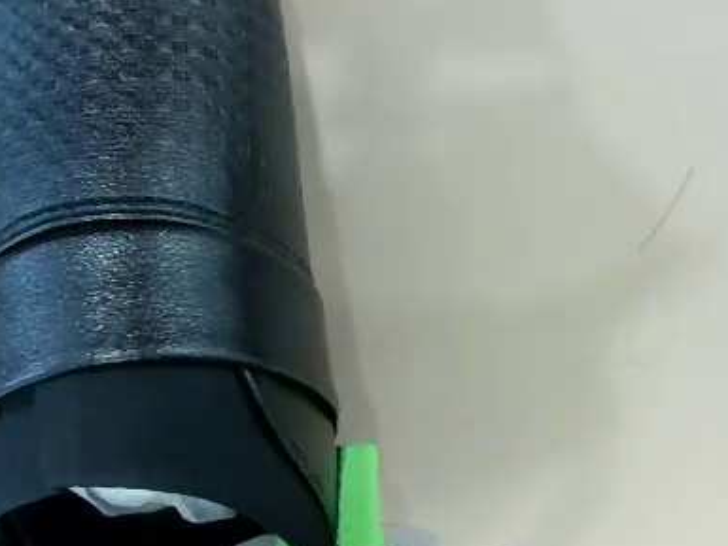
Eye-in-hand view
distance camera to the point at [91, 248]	9.9cm
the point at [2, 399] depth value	9.5cm
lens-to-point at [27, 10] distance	10.7cm
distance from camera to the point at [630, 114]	17.7cm
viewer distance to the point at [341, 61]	16.9cm
